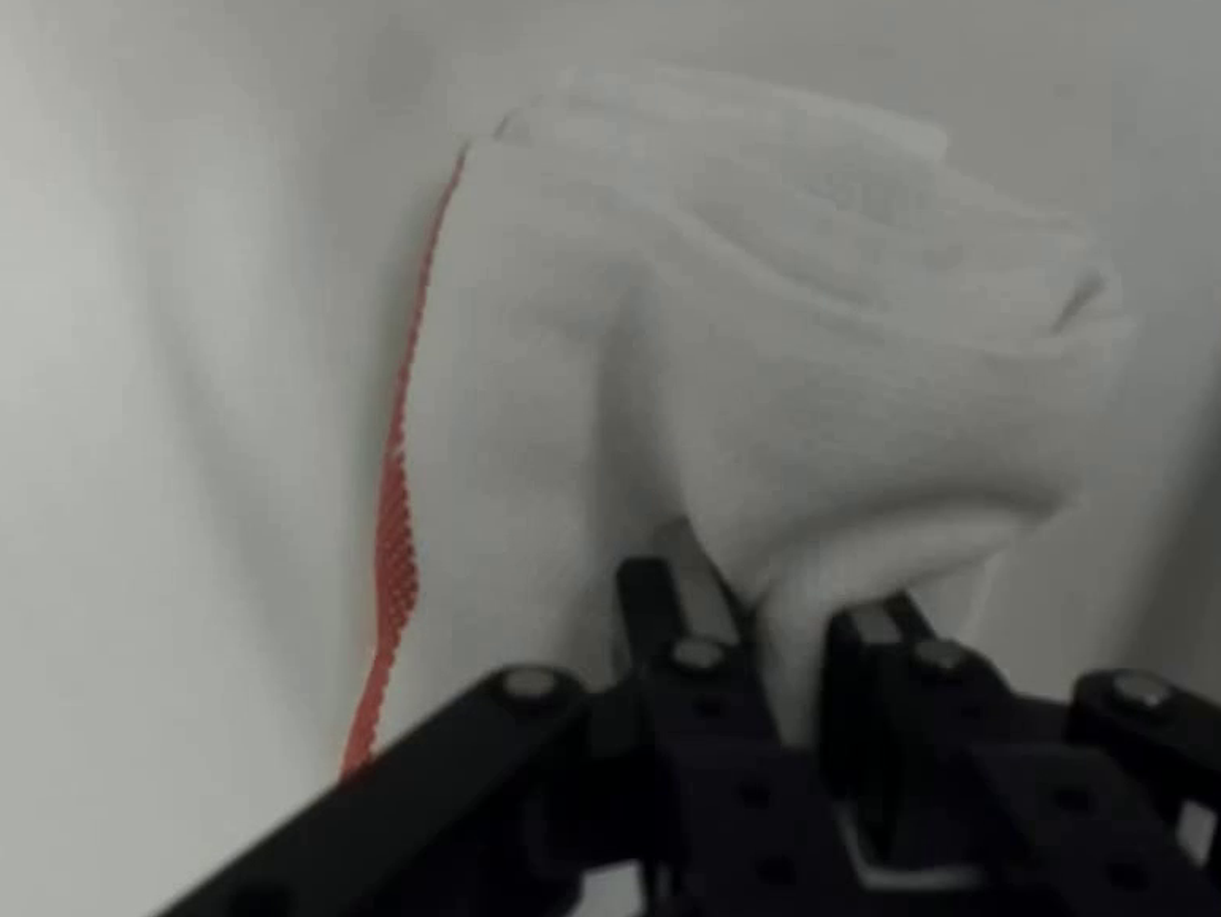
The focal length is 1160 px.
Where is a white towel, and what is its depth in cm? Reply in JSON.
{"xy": [763, 337], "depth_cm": 14.4}
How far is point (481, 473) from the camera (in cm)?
16.7
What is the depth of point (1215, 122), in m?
0.173
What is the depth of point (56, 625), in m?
0.210
